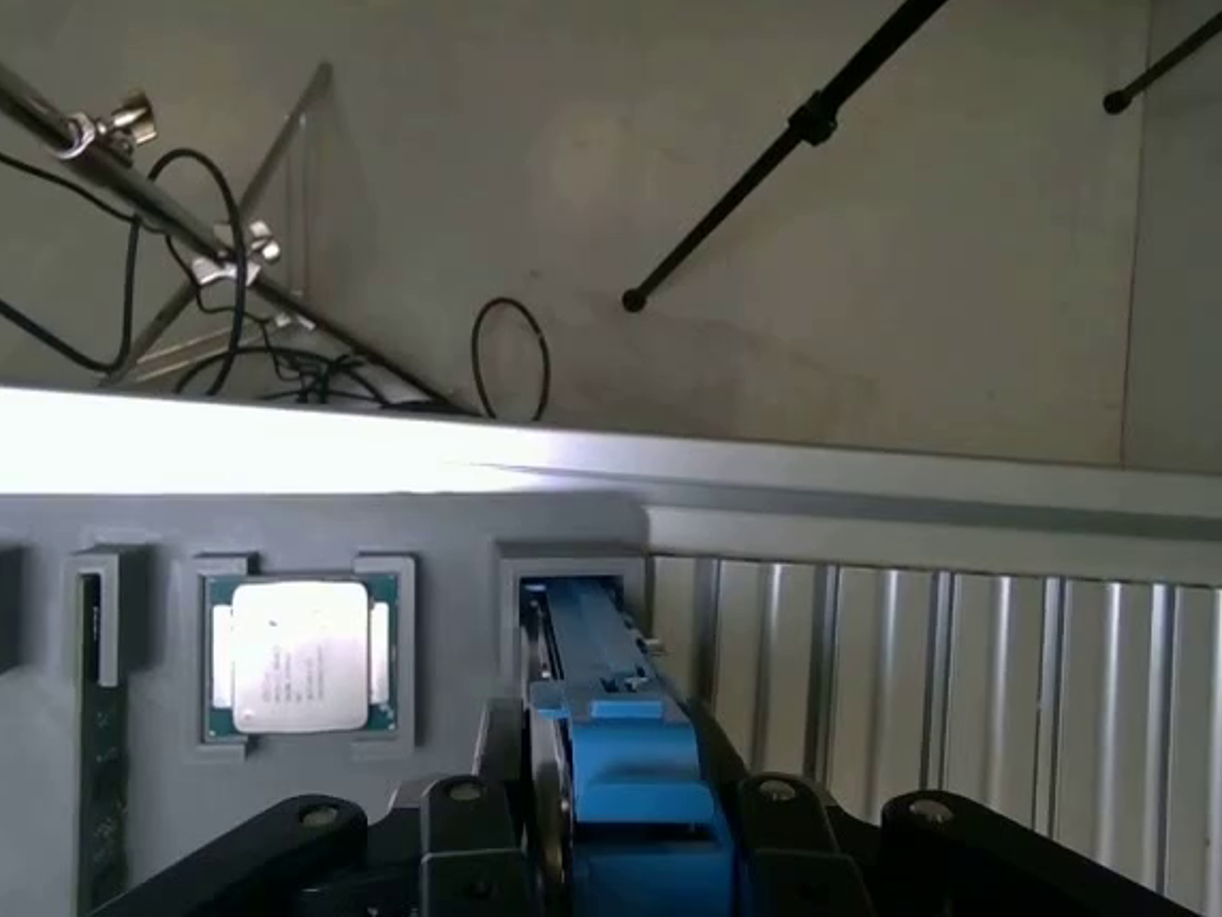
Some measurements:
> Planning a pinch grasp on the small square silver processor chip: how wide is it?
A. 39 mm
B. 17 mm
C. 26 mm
A
